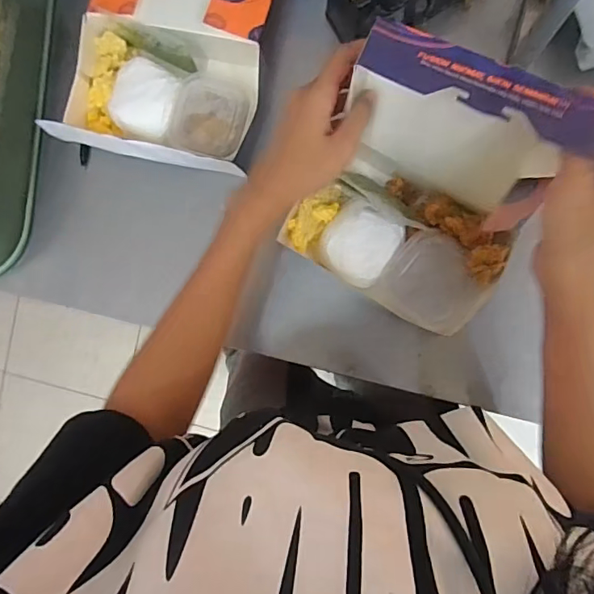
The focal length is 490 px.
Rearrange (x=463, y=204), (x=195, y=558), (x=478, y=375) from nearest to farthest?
1. (x=195, y=558)
2. (x=463, y=204)
3. (x=478, y=375)

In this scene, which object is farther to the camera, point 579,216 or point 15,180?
point 15,180

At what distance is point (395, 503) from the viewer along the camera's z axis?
9.47 inches

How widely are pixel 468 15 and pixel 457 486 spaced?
17.40 inches

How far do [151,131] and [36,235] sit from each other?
18.9 cm

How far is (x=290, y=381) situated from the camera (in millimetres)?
603

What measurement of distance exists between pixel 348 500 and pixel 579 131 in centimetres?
27.9

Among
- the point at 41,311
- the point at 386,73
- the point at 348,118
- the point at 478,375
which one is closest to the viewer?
the point at 386,73

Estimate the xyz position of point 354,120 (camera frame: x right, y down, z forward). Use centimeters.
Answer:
(4.1, -12.7, 36.4)

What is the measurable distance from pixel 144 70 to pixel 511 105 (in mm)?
335

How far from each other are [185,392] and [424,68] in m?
0.282

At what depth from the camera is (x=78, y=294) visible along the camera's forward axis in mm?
566

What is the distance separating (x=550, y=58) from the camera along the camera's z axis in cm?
44.8

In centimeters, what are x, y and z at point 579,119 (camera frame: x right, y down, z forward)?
(18.5, -11.6, 34.0)

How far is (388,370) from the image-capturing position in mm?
493

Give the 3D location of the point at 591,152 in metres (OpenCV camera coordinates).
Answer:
(0.191, -0.093, 0.337)

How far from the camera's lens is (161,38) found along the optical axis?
461 mm

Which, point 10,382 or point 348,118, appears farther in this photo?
point 10,382

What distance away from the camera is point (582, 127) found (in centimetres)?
33.9

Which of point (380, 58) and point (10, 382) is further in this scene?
point (10, 382)

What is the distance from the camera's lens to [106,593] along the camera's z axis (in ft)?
0.670

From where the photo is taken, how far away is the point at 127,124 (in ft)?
1.590

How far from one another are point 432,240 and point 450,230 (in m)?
0.019
